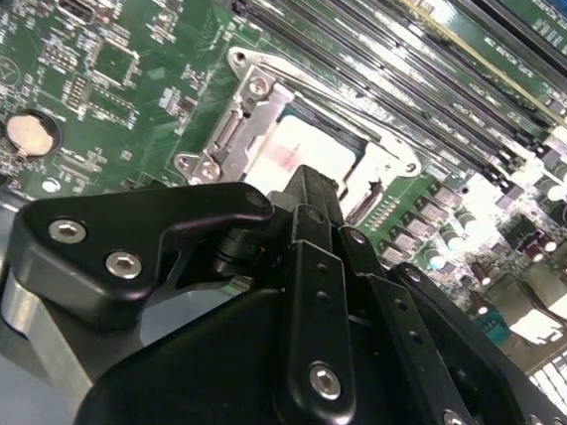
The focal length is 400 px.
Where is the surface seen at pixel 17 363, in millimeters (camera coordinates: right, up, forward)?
(-55, -31, 81)

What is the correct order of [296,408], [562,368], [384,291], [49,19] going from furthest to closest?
[562,368] > [49,19] > [384,291] > [296,408]

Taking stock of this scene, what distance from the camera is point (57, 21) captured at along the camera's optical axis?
0.162m

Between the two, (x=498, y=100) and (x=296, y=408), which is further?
(x=498, y=100)

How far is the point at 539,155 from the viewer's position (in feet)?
0.562

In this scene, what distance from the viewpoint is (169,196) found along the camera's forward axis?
9.8cm

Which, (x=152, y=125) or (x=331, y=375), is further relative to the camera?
(x=152, y=125)

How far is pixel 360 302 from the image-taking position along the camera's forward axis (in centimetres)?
10.4

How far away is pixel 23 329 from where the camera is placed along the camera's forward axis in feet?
0.246

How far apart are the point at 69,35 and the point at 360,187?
0.146 m

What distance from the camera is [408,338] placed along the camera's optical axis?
0.085 metres

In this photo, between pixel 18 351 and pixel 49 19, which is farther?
pixel 49 19

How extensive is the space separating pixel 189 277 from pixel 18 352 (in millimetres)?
41

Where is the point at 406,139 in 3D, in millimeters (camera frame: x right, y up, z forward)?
(58, 34, 185)

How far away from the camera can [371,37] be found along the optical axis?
6.37 inches

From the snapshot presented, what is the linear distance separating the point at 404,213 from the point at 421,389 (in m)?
0.143

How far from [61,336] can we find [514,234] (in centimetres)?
21.5

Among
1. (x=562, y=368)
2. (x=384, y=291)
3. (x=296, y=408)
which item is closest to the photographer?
(x=296, y=408)

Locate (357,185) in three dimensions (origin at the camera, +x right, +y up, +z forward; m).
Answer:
(0.036, 0.013, 0.190)

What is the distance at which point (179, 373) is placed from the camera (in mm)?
63

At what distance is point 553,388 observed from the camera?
0.200 m

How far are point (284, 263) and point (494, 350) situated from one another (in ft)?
0.193

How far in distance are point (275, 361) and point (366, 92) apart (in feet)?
0.444
